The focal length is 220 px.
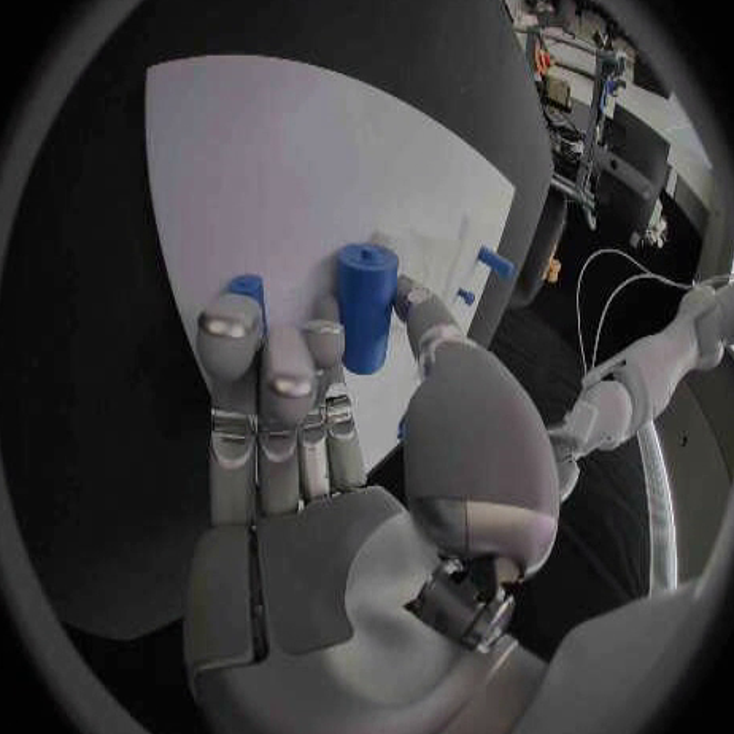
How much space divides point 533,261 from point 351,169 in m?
1.532

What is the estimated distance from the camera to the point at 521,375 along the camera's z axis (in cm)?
144.8

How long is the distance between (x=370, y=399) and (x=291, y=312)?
13.2 centimetres

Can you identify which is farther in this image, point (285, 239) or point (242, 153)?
point (285, 239)

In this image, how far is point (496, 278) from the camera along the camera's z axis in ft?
1.232

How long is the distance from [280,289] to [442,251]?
0.474 feet

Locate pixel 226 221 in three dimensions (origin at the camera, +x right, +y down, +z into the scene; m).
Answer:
(-0.055, -0.046, 0.066)

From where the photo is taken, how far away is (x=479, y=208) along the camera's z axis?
18.3 cm

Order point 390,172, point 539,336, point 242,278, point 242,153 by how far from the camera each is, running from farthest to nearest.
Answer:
point 539,336 > point 390,172 > point 242,278 > point 242,153

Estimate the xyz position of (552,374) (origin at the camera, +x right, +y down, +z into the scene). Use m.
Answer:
(1.744, 0.054, 1.579)

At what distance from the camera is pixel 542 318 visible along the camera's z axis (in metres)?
2.301

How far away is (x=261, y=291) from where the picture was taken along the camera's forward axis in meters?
0.079

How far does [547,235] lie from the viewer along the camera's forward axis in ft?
3.130

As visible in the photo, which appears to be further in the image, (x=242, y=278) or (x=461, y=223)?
(x=461, y=223)

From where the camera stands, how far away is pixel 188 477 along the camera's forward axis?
4.17 inches

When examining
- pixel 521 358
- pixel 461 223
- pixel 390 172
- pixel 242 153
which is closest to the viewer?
pixel 242 153

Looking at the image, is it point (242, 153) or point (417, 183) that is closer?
point (242, 153)

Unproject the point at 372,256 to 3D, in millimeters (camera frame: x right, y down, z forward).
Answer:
(3, -46, 106)

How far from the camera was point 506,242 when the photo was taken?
31.6 centimetres

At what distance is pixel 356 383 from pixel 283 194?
0.135 metres

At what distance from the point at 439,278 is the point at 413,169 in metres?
0.096

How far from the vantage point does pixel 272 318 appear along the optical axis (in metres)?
0.105
